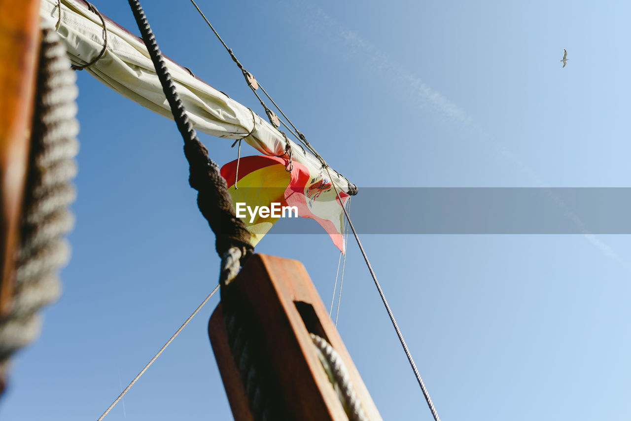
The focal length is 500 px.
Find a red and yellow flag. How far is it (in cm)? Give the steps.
Position in the image: (282, 194)
Edges: (221, 174), (342, 213)
Apparent span = √((342 − 221)² + (213 − 174)²) = 127 px
Physical span ≈ 110.0 cm
Depth = focal length × physical span / apparent span = 500 × 110.0 / 127 = 433.1 cm
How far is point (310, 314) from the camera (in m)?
1.323
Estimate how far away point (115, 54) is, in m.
2.742
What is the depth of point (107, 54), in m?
2.703
